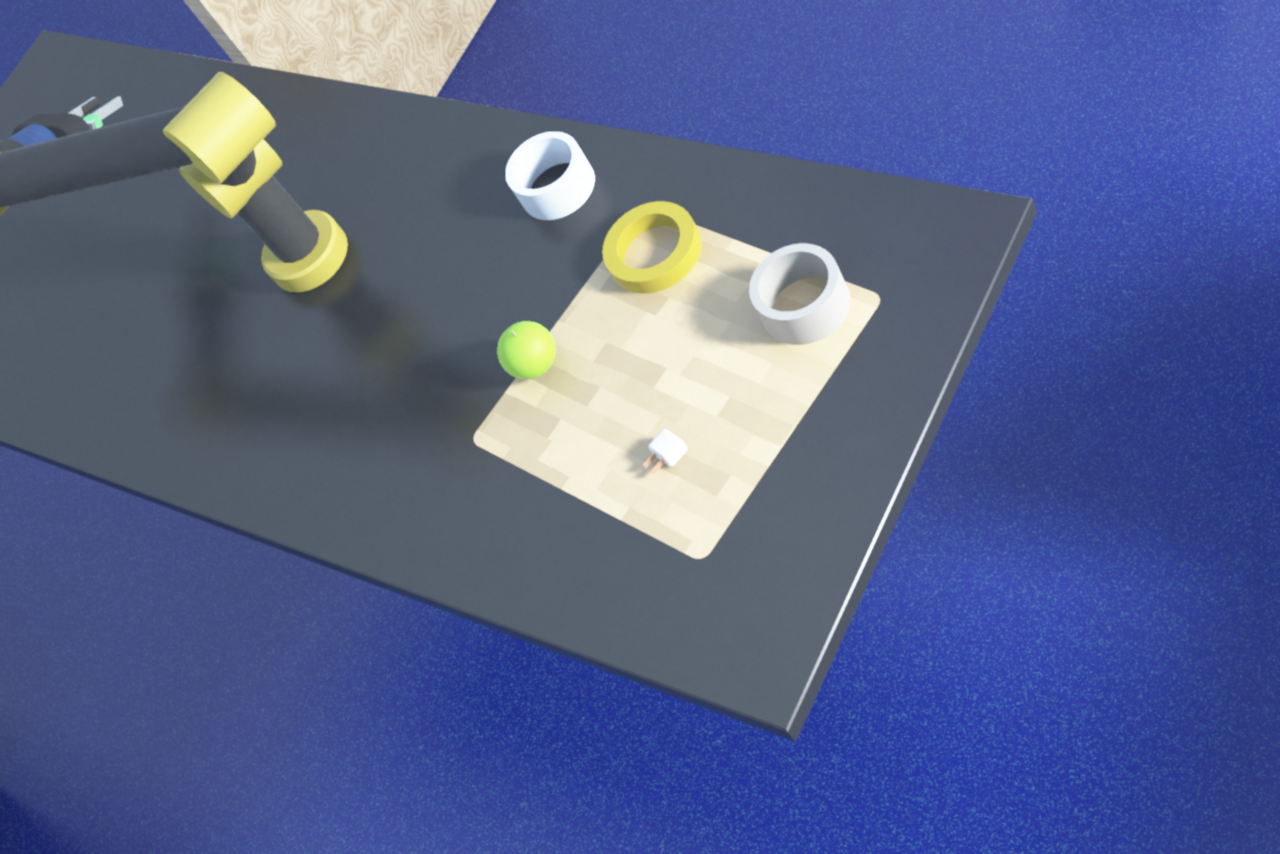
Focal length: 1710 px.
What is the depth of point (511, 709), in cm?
263.2
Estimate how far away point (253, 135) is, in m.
1.81
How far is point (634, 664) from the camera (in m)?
1.68
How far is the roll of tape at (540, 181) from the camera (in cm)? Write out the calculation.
True size: about 9.2 cm
Edge pixels: (517, 197), (583, 154)
Size in the image = sqrt((583 - 517)^2 + (197 - 154)^2) = 79 px
Distance = focal length * true size / size in the image = 1710 * 9.2 / 79 = 199.1 cm
